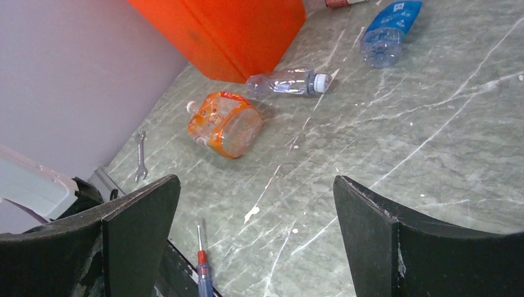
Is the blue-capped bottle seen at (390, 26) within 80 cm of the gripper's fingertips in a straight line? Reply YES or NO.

YES

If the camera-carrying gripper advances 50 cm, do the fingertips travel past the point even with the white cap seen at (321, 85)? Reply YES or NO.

YES

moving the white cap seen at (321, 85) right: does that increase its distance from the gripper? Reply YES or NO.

YES

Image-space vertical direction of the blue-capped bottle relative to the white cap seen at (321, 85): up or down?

Up

